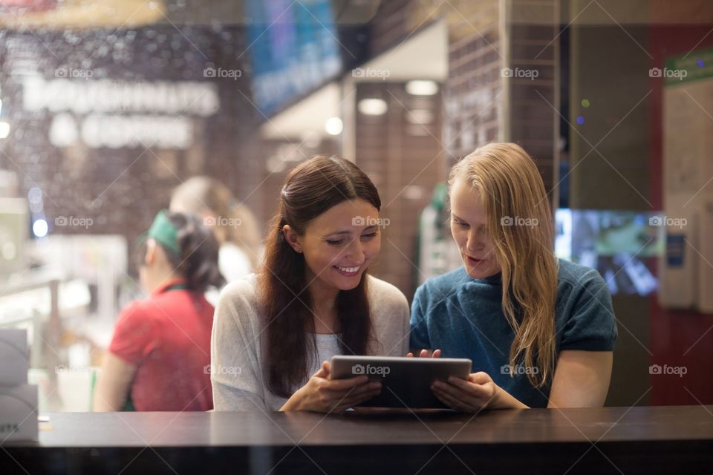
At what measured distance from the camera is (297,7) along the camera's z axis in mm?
3520

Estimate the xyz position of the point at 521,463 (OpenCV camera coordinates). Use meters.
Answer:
(0.30, 0.41, 1.28)

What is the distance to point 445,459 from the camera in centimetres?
126

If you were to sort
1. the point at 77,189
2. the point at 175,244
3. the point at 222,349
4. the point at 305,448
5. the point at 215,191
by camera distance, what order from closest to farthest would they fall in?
the point at 305,448 → the point at 222,349 → the point at 175,244 → the point at 215,191 → the point at 77,189

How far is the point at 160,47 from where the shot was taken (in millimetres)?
4004

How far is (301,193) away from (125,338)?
857mm

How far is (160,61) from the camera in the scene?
4.03m

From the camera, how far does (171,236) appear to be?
8.39 ft

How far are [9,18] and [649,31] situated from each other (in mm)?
2852

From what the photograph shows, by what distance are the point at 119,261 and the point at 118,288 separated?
216 mm

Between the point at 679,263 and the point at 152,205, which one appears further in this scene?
the point at 152,205

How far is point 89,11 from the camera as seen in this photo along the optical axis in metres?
3.41

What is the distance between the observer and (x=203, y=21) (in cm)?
376

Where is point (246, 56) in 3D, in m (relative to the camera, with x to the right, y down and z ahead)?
(-0.65, -1.08, 4.20)

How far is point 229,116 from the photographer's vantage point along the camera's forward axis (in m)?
4.59

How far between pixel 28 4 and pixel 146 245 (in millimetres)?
1463

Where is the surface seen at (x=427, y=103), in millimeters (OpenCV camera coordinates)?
(484, -915, 4820)

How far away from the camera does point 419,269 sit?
3.98m

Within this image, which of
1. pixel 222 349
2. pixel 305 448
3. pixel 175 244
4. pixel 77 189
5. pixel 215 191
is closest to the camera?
pixel 305 448

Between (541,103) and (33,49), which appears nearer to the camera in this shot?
(541,103)

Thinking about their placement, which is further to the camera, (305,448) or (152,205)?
(152,205)

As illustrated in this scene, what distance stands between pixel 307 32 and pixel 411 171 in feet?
4.04

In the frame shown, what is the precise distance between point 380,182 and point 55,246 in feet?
6.17
